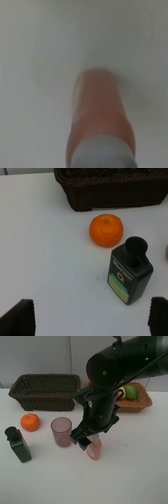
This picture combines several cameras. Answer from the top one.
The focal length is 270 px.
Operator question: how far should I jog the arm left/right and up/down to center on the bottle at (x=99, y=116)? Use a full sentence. To line the gripper up with the bottle at (x=99, y=116), it should move 0.2 cm to the right and 1.6 cm up.
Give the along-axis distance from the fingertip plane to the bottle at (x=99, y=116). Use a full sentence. The forward offset of the bottle at (x=99, y=116) from the gripper's fingertips along the tool axis is 1.1 cm.
